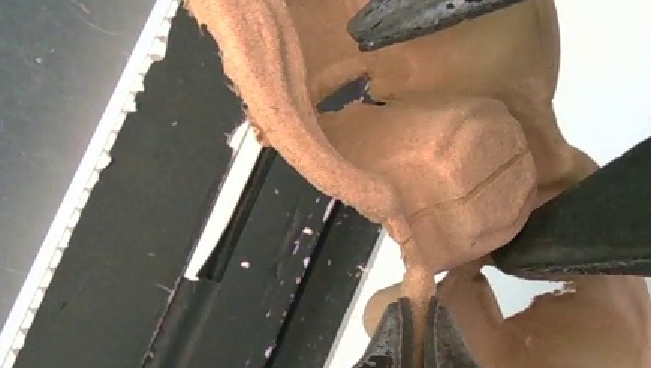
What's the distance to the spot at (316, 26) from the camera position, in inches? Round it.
7 in or so.

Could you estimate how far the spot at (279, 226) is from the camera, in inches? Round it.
Approximately 15 in.

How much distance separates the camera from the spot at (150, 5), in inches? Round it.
Around 14 in.

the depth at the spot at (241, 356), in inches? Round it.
14 in, roughly.

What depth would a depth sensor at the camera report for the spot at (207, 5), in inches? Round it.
It's roughly 5 in from the lens.

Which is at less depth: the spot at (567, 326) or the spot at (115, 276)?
The spot at (567, 326), I think.

